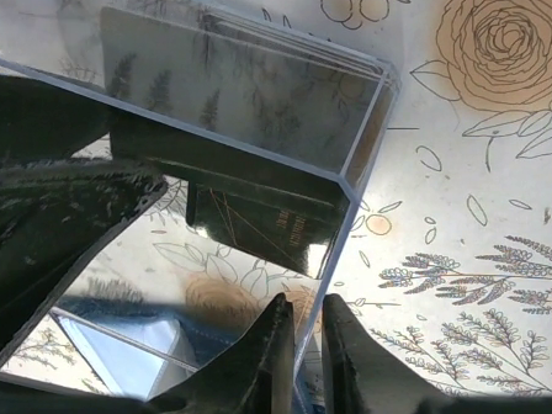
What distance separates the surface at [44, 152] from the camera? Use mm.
179 mm.

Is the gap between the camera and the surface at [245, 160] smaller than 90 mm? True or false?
False

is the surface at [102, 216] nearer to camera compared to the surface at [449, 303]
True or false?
True

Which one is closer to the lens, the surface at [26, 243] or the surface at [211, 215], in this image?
That's the surface at [26, 243].

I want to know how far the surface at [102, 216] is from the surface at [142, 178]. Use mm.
Roughly 15 mm.

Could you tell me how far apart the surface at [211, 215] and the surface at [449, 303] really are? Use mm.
Around 97 mm.

